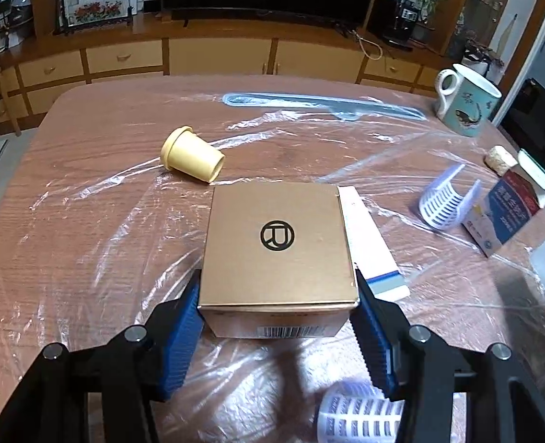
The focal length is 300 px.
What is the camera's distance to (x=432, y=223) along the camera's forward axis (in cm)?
22.7

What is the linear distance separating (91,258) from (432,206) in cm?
26.5

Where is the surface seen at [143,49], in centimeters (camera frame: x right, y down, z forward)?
(-67.9, -88.7, 123.4)

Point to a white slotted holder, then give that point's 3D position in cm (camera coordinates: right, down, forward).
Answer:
[446,201], at (14.5, -1.6, 21.6)

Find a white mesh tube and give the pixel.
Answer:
(357, 419)

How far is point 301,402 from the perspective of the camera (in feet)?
0.455

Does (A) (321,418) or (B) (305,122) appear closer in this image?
(A) (321,418)

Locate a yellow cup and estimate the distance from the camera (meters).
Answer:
(192, 154), 0.205 meters

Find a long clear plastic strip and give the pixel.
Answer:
(321, 105)

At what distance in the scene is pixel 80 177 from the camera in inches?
8.11

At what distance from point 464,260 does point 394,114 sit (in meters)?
0.212

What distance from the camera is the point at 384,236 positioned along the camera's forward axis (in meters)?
0.217

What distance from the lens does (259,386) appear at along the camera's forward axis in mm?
141

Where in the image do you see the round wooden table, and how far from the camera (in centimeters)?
[86, 229], 17.9 centimeters

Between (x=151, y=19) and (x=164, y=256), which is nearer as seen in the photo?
(x=164, y=256)

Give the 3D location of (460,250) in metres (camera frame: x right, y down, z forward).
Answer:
(0.165, 0.028, 0.220)

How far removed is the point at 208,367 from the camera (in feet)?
0.469

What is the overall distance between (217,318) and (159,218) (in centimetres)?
11.6

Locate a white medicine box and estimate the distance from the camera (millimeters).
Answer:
[367, 243], 190 millimeters

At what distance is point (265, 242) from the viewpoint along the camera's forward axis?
10.8 centimetres

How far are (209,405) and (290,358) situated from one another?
0.053 metres

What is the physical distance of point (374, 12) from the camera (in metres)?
1.536

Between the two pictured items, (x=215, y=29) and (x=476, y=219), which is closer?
(x=476, y=219)
